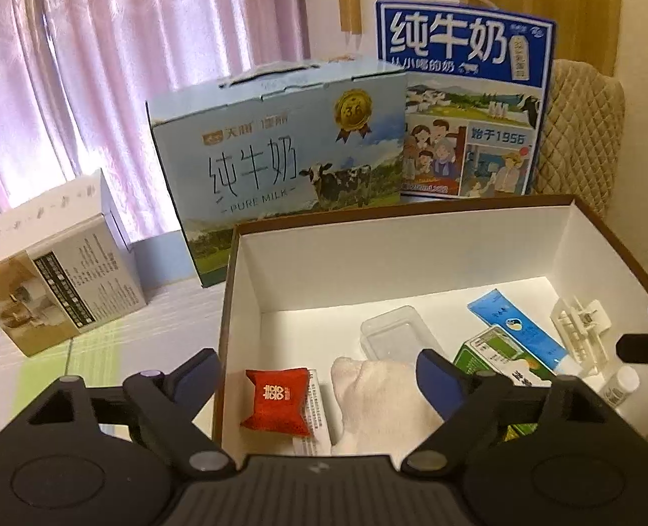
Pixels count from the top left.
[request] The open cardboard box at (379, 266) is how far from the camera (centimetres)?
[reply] About 34.9 centimetres.
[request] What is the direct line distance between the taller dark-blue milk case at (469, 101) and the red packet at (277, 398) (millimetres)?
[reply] Estimated: 404 millimetres.
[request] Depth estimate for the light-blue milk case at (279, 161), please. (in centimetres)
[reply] I'd estimate 36.1 centimetres.
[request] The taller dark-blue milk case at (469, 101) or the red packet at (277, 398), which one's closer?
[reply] It's the red packet.
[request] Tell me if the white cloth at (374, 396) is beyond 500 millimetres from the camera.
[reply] no
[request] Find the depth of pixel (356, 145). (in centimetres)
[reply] 39.2 centimetres or so.
